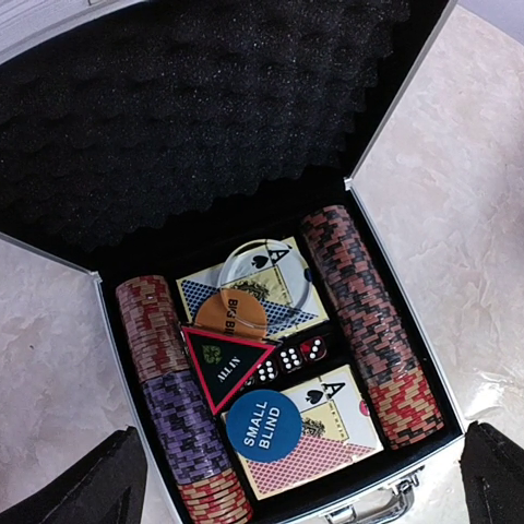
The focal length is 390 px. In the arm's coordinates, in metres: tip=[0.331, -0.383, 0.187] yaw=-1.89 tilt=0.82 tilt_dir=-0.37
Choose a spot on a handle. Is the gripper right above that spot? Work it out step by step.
Handle: pixel (401, 502)
Going straight down, the gripper lands at: (289, 423)
Gap right in the image ≈ 0.079 m
Gap up in the image ≈ -0.064 m
Image right, in the arm's axes = (cos(yaw), sin(yaw)) = (cos(-1.89), sin(-1.89)) = (-0.314, -0.949)
Image up, in the arm's axes = (-sin(yaw), cos(yaw)) = (0.949, -0.314)
Move = gap right × image right + gap up × image up = 0.079 × (-0.314, -0.949) + (-0.064) × (0.949, -0.314) = (-0.086, -0.055) m
Target = tip + move = (0.331, -0.383) + (-0.086, -0.055) = (0.245, -0.438) m
Length of the move = √((-0.086)² + (-0.055)²) = 0.102 m
Lined up (within 0.02 m)? 0.102 ≥ 0.02, so no
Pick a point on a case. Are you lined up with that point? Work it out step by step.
Case: pixel (173, 131)
Going straight down, the gripper lands at: (289, 423)
Gap right in the image ≈ -0.052 m
Gap up in the image ≈ 0.124 m
Image right, in the arm's axes = (cos(yaw), sin(yaw)) = (cos(-1.89), sin(-1.89)) = (-0.314, -0.949)
Image up, in the arm's axes = (-sin(yaw), cos(yaw)) = (0.949, -0.314)
Move = gap right × image right + gap up × image up = -0.052 × (-0.314, -0.949) + 0.124 × (0.949, -0.314) = (0.134, 0.010) m
Target = tip + move = (0.331, -0.383) + (0.134, 0.010) = (0.465, -0.373) m
Length of the move = √(0.134² + 0.010²) = 0.134 m
Lined up (within 0.02 m)? 0.134 ≥ 0.02, so no
